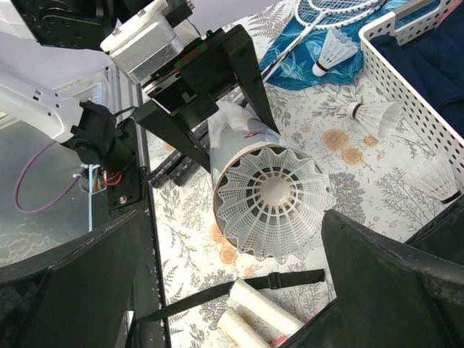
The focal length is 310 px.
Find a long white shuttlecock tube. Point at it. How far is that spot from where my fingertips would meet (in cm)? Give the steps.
Where the fingertips would meet: at (231, 216), depth ≈ 14.9 cm
Long white shuttlecock tube: at (250, 299), depth ≈ 41.6 cm
Ahead = object depth - fingertip depth = 41.6 - 14.9 = 26.7 cm
Right of the fingertips ≈ 2.3 cm
Down from the fingertips ≈ 14.3 cm
Total distance = √(ahead² + right² + down²) = √(26.7² + 2.3² + 14.3²) = 30.4 cm
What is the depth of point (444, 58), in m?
0.448
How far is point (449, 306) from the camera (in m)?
0.061
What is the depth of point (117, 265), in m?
0.117
